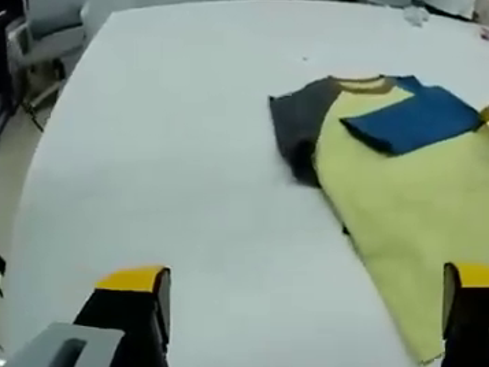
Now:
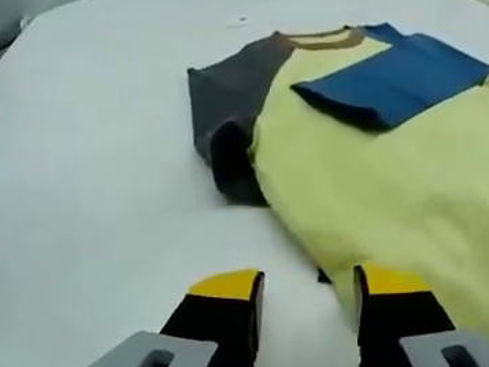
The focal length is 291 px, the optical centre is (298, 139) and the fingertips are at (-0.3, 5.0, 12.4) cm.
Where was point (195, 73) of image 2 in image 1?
[274, 100]
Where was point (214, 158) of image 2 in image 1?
[293, 161]
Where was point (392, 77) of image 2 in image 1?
[407, 119]
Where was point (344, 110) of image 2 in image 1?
[371, 139]
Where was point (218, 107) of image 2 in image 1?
[292, 127]
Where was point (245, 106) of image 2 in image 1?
[311, 129]
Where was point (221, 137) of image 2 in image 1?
[298, 148]
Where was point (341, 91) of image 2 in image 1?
[370, 126]
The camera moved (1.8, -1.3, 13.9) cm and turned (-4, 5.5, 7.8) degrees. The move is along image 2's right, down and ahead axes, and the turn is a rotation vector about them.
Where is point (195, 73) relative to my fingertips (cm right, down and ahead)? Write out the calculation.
Same point in image 1: (274, 100)
Lens distortion: too large to triangulate
Estimated depth ≈ 26.9 cm
Right of the camera ≈ -10.2 cm
Down from the camera ≈ -6.5 cm
From the fingertips = (right, down, depth) - fingertips = (-10.2, -6.5, 26.9) - (-0.3, 5.0, 12.4) = (-9.9, -11.5, 14.5) cm
If I closed now, would that point be between the fingertips? no
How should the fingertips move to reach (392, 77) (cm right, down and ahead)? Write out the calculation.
Same point in image 1: (407, 119)
Lens distortion: too large to triangulate
Estimated depth ≈ 29.6 cm
Right of the camera ≈ 10.1 cm
Down from the camera ≈ -6.7 cm
From the fingertips = (right, down, depth) - fingertips = (10.1, -6.7, 29.6) - (-0.3, 5.0, 12.4) = (10.4, -11.7, 17.2) cm
If I closed now, would that point be between the fingertips? no
